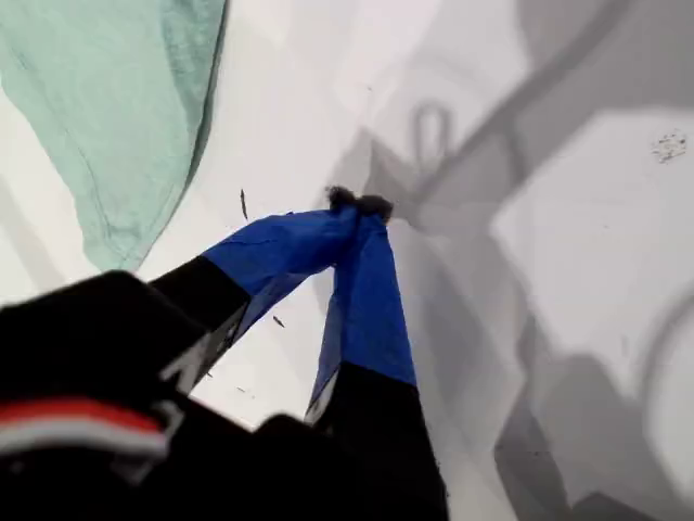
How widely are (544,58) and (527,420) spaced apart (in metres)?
0.112

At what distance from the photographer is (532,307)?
0.165 meters

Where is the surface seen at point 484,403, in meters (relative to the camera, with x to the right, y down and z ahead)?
(0.048, 0.049, 0.184)

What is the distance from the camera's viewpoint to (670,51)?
12.7 centimetres

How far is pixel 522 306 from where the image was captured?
167 mm

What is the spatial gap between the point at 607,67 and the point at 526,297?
0.223 ft

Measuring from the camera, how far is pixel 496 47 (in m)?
0.150

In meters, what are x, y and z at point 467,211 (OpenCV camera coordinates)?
(0.040, -0.016, 0.171)

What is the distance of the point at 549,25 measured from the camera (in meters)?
0.141

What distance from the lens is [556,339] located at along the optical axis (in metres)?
0.162

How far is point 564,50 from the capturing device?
0.461ft

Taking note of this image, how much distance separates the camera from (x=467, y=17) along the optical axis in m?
0.152

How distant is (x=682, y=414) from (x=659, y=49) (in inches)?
3.75

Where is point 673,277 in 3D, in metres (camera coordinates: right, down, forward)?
(0.085, 0.004, 0.139)

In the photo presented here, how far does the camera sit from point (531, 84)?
0.147m

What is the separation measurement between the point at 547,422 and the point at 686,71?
10.8 centimetres

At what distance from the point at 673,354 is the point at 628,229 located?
0.117 ft
